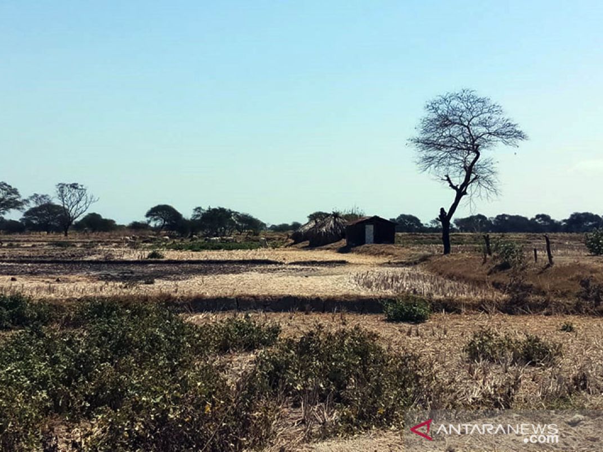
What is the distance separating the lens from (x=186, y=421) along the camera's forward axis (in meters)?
4.76

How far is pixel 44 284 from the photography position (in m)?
16.8

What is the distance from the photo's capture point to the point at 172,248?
4000 cm

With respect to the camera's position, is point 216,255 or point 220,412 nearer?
point 220,412

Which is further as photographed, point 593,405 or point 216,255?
point 216,255

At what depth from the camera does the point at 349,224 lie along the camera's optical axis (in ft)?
135

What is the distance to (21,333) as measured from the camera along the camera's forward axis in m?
8.45

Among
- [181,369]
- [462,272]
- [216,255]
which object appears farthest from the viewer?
[216,255]

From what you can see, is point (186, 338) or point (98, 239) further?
point (98, 239)

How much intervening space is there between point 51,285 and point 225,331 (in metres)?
9.56

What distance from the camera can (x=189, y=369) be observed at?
6008 millimetres

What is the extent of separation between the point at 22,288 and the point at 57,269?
832cm

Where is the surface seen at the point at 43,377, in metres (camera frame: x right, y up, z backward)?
(-2.68, -1.58, -5.88)

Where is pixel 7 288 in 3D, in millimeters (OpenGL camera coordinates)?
(-7773, -1650, -14949)

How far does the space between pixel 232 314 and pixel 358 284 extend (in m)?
5.54

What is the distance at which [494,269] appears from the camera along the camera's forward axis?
58.1 ft

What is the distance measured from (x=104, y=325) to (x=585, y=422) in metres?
6.68

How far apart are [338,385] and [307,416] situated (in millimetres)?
915

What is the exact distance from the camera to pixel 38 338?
27.4 ft

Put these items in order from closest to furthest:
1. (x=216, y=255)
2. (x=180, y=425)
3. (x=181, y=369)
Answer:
1. (x=180, y=425)
2. (x=181, y=369)
3. (x=216, y=255)

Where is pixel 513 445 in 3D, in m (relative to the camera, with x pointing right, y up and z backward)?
(1.78, -1.84, -4.73)

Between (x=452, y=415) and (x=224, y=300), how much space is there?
8.73m

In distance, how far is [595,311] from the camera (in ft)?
41.8
